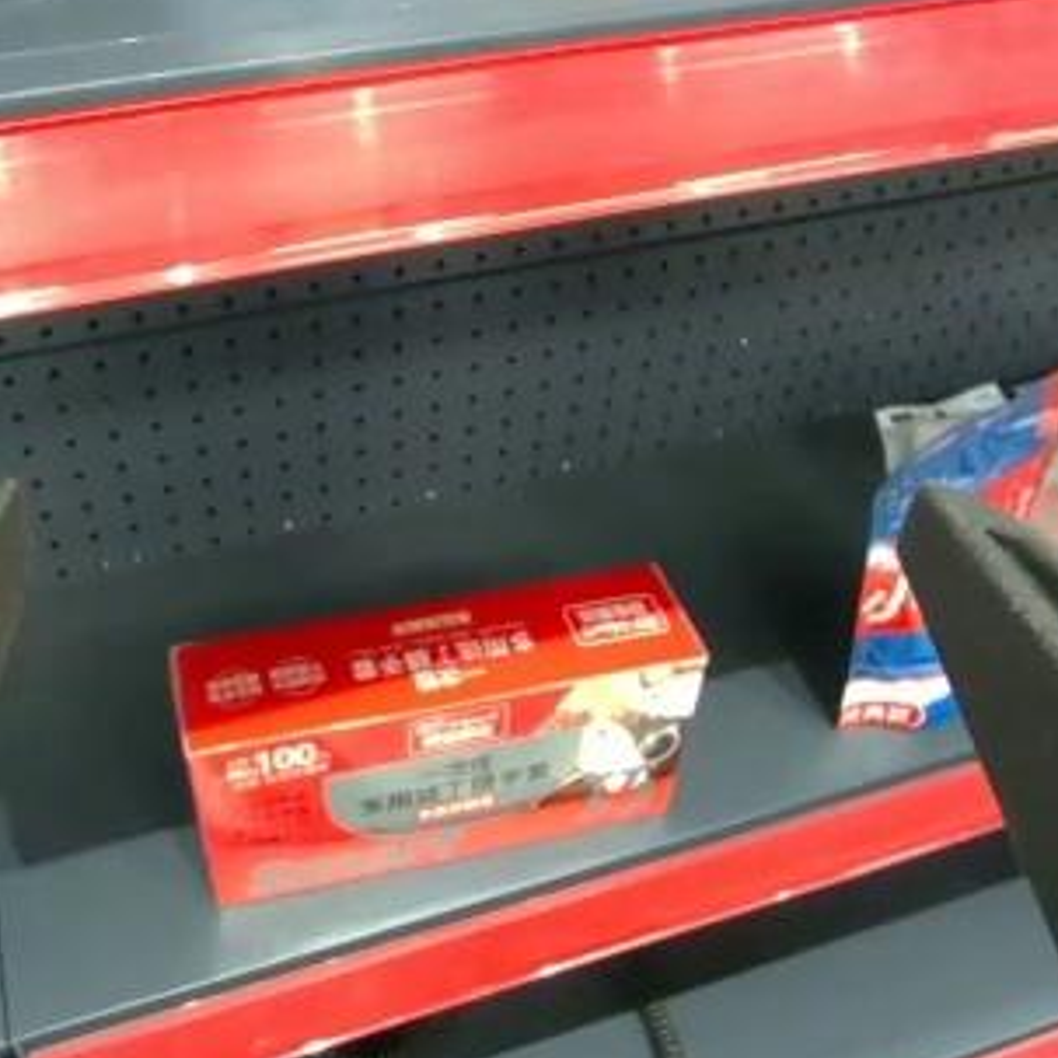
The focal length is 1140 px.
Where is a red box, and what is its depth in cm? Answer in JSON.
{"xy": [452, 728], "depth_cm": 50.9}
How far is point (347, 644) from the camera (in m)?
0.527
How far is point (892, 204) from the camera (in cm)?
74.5
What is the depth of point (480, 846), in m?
0.575
